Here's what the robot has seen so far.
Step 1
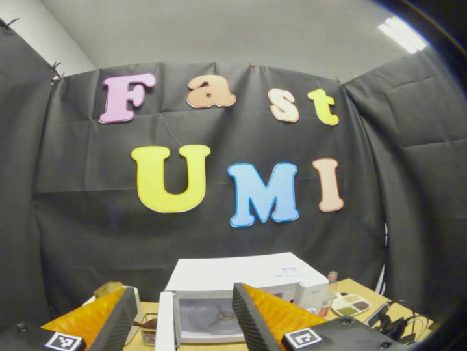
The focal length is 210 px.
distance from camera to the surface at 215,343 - 464 mm
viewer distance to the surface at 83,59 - 1855 mm
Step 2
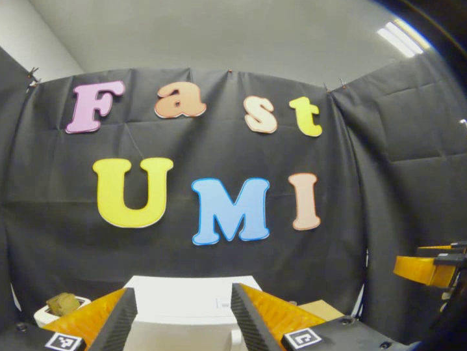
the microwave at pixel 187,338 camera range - 329 mm
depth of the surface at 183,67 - 1085 mm
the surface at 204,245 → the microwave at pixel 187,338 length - 484 mm
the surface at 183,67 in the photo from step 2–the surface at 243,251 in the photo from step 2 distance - 1177 mm
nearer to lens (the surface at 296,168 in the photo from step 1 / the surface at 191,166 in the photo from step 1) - the surface at 191,166 in the photo from step 1
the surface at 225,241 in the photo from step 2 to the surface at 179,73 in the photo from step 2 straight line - 1053 mm
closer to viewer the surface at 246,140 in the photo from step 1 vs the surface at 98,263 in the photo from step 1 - the surface at 98,263 in the photo from step 1
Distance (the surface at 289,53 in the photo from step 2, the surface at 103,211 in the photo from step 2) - 2783 mm
